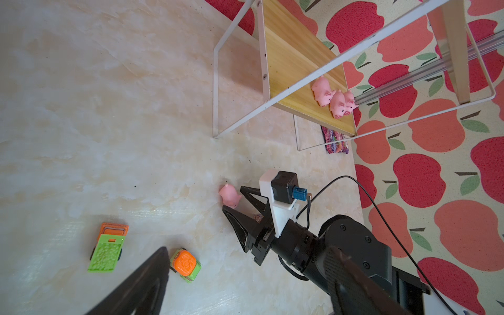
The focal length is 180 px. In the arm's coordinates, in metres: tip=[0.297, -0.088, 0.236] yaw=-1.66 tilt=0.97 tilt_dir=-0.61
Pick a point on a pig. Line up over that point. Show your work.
Pig: at (228, 193)
Spot straight below the gripper: (156, 232)
Offset right in the image ≈ 0.113 m
Offset up in the image ≈ 0.061 m
Image right, in the arm's axes = (cos(yaw), sin(yaw)) = (cos(-1.66), sin(-1.66)) = (-0.089, -0.996)
Image up, in the arm's axes = (-sin(yaw), cos(yaw)) = (0.996, -0.089)
Move = offset right · image right + offset up · image up = 0.113 · (-0.089, -0.996) + 0.061 · (0.996, -0.089) = (0.051, -0.118) m
Target = tip + move = (0.297, -0.088) + (0.051, -0.118) = (0.348, -0.206) m
Length of the move = √(0.051² + (-0.118)²) = 0.129 m
Lined up already (within 0.02 m)? 0.129 ≥ 0.02, so no
